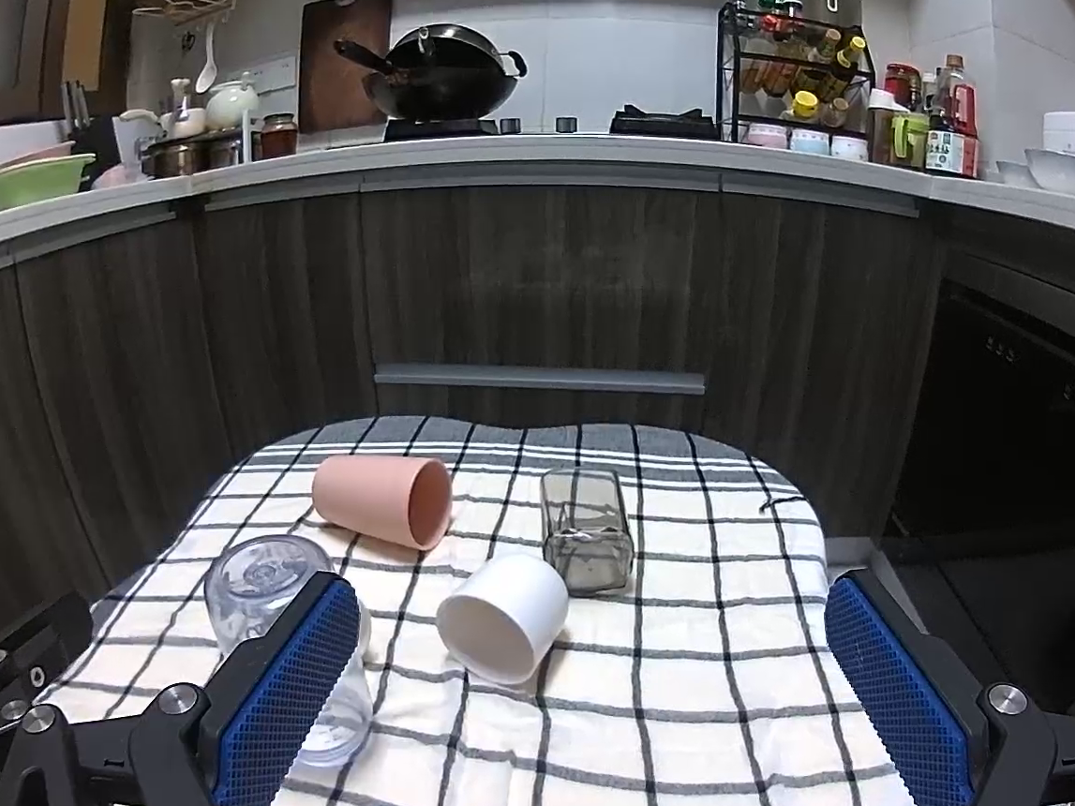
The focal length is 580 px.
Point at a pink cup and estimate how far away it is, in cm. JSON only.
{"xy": [387, 500], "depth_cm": 42.0}
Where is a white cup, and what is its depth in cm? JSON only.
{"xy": [504, 618], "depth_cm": 30.6}
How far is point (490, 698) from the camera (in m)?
0.316
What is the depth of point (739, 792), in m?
0.255
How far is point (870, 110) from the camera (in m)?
1.054
